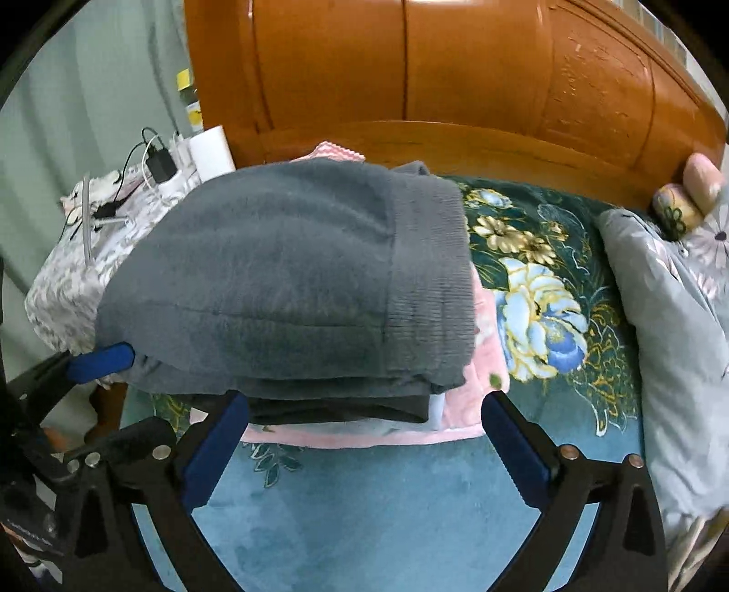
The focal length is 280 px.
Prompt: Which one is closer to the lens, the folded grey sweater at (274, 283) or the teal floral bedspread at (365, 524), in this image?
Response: folded grey sweater

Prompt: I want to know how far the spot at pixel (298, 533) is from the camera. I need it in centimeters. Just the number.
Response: 20.3

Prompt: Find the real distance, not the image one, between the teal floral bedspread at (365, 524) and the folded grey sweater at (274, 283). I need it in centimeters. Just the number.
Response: 23.5

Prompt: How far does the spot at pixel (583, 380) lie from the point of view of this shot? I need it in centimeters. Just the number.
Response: 27.4

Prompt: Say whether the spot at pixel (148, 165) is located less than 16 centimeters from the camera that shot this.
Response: No.

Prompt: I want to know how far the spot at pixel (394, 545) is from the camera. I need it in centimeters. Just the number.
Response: 19.6

